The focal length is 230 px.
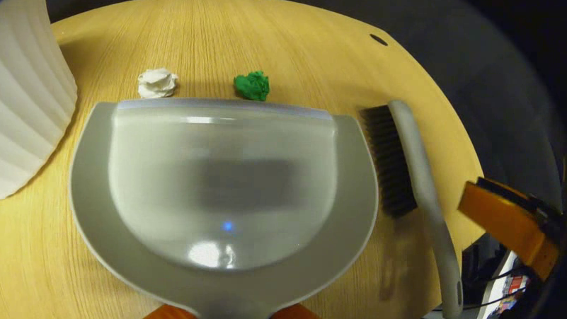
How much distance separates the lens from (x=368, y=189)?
140 mm

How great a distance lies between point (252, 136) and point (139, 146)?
7.7cm

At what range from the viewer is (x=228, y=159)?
0.468 ft

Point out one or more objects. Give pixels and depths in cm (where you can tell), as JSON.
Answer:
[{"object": "dustpan", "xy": [225, 186], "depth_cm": 13.7}, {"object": "crumpled green paper ball", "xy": [251, 86]}, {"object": "small broom", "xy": [415, 179]}, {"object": "wooden desktop", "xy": [12, 250]}, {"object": "crumpled white paper ball", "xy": [157, 83]}]

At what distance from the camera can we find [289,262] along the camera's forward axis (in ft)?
0.412

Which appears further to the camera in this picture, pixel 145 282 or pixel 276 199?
pixel 276 199

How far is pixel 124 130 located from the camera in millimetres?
127

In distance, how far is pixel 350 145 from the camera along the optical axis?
6.41 inches

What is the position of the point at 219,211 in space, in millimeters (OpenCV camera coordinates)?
(-39, 36, 131)

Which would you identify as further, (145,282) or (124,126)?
(124,126)

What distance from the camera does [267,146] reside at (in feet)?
0.501

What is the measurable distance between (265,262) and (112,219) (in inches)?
3.95

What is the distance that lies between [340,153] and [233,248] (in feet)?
0.351

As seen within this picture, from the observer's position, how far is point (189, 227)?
121 mm

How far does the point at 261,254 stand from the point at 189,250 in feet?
0.147

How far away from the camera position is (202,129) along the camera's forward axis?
0.466ft

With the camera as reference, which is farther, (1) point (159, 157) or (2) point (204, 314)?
(1) point (159, 157)

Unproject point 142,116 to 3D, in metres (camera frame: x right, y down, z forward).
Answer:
(-0.093, -0.038, 0.131)
